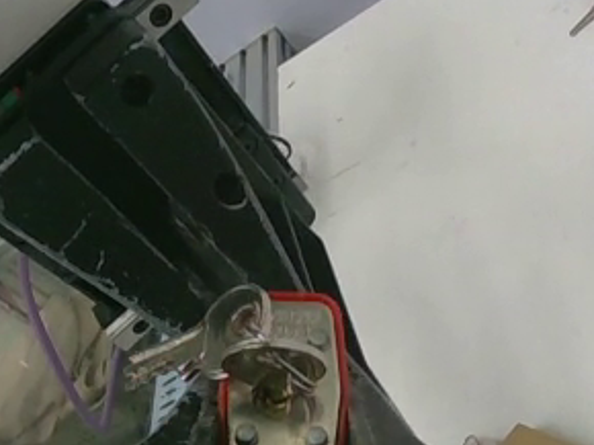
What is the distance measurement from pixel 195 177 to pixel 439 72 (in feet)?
1.558

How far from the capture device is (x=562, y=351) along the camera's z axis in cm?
41.8

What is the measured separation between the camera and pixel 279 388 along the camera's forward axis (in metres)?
0.121

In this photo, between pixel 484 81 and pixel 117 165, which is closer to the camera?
pixel 117 165

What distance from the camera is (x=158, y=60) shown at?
0.181 m

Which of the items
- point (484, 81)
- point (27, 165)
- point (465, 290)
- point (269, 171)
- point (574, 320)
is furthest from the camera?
point (484, 81)

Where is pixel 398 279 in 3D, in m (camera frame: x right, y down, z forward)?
(0.067, 0.039, 0.525)

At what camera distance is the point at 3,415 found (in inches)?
41.56

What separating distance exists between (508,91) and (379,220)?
12.9 cm

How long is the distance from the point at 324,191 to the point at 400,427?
53.0 centimetres

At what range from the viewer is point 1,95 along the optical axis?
19.1cm

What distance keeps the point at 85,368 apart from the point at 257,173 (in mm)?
875

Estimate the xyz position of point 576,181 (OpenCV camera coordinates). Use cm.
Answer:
(16.9, -2.4, 48.4)

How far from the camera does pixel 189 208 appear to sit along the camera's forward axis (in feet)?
0.639

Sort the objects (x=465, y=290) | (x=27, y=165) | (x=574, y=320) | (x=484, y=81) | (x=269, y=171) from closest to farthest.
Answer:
(x=27, y=165) < (x=269, y=171) < (x=574, y=320) < (x=465, y=290) < (x=484, y=81)

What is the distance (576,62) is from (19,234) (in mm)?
455

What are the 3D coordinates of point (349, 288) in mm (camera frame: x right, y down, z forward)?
(36, 46, 550)

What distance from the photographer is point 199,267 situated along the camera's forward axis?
0.653 ft

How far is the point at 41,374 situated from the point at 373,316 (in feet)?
2.249

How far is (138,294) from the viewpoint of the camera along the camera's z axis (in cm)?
19.6

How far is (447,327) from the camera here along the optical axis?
475 mm
